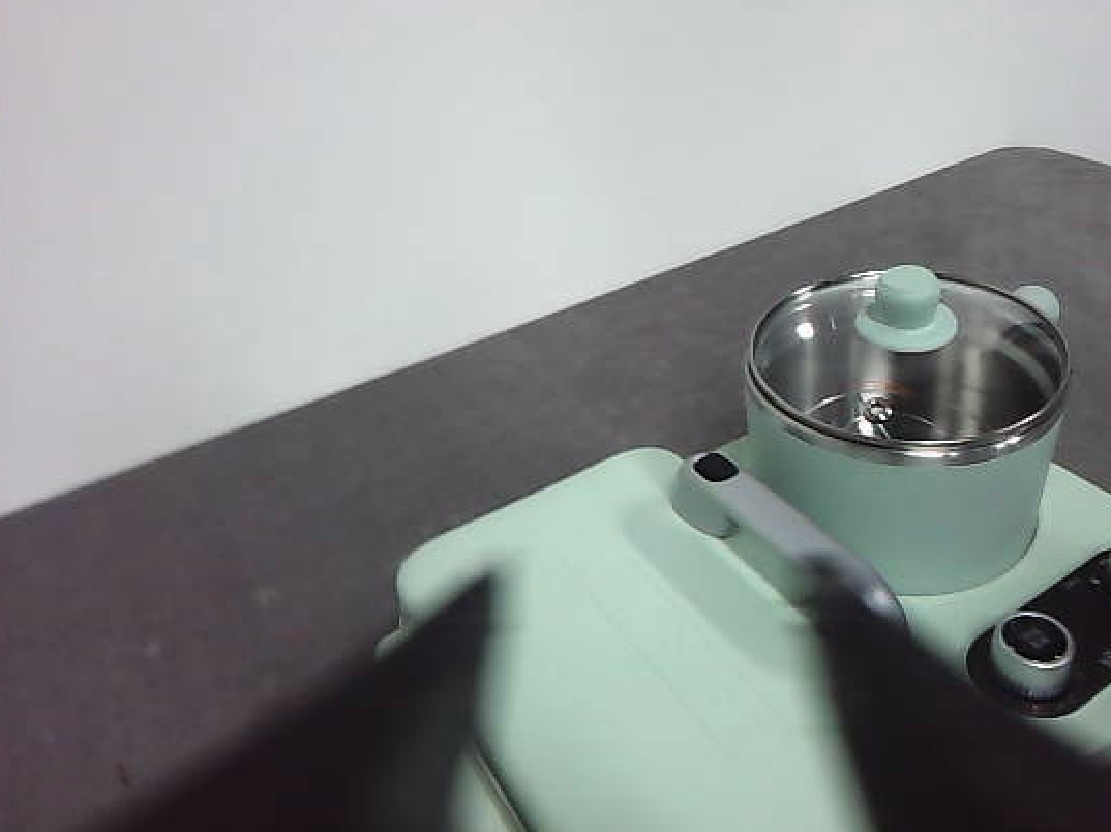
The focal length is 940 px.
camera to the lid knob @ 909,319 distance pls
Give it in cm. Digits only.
45.1

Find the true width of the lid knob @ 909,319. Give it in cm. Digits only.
3.7

